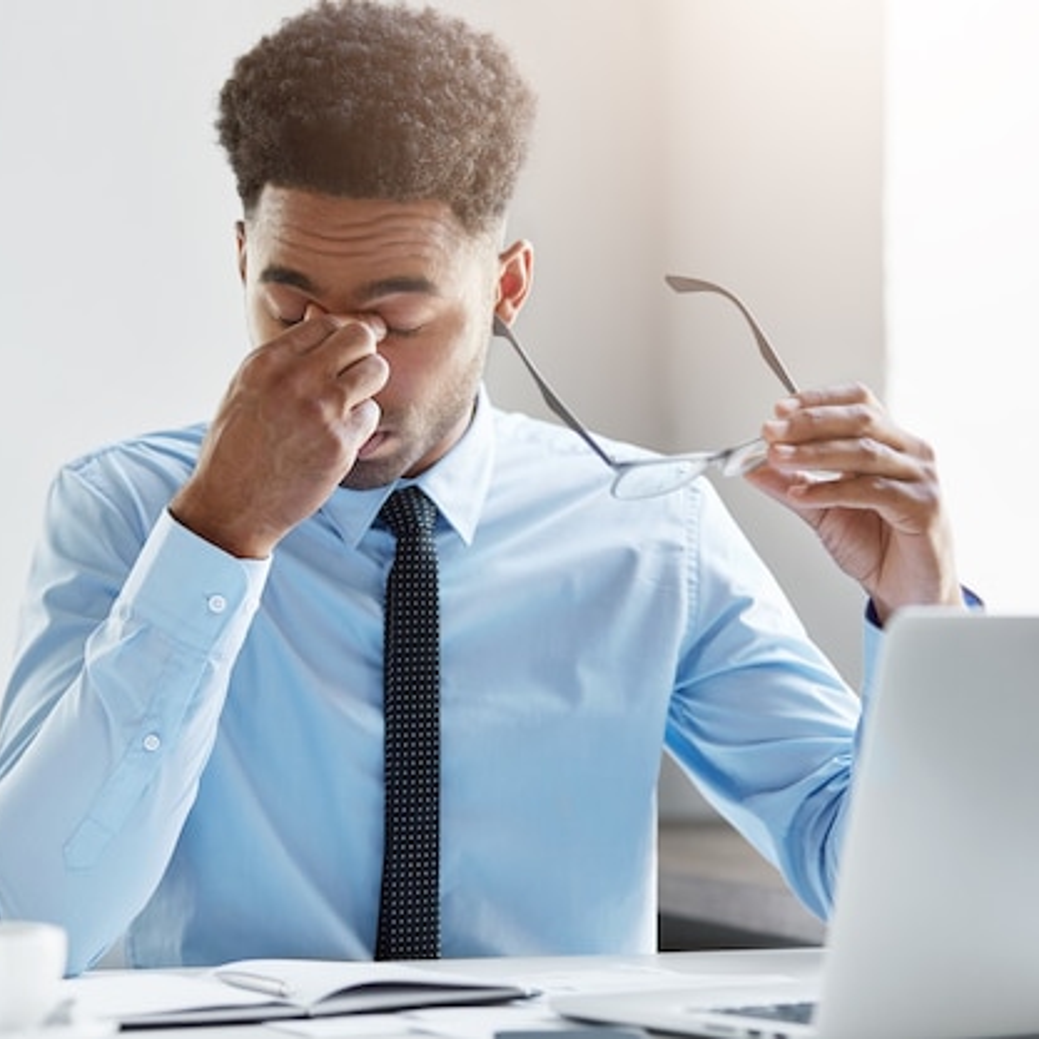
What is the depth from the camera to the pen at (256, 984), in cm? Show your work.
Edge pixels: (213, 975), (290, 994)
Physical size across the view ≈ 5.8 cm
Apparent size = √((290 − 213)² + (994 − 975)²) = 79 px
Focal length ≈ 3650 px
Depth = focal length × physical size ÷ apparent size = 3650 × 5.8 ÷ 79 = 268.0 cm
